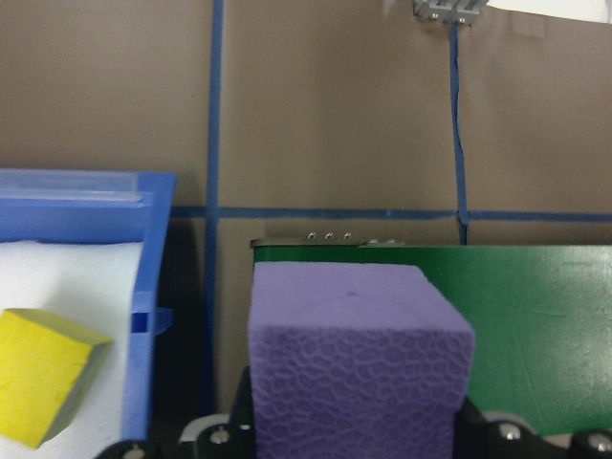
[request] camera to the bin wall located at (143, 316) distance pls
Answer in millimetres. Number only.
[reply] 237
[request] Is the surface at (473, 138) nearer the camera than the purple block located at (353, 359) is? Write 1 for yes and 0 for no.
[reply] 0
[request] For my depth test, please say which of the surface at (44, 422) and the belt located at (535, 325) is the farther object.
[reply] belt located at (535, 325)
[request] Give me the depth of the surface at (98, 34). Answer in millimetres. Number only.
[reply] 395
